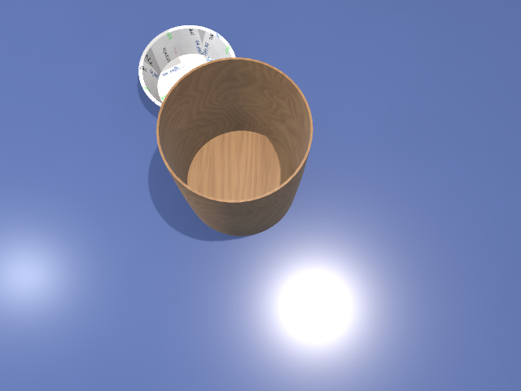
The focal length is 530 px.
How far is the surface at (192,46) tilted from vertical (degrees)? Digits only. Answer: 15
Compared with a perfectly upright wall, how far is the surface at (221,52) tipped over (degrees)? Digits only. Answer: 14
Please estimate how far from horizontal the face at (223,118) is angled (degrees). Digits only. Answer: 88
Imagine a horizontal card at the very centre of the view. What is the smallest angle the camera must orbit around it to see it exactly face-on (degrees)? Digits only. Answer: 16
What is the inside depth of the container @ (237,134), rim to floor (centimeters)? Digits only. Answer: 8
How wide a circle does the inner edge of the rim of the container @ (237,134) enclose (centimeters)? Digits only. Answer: 7
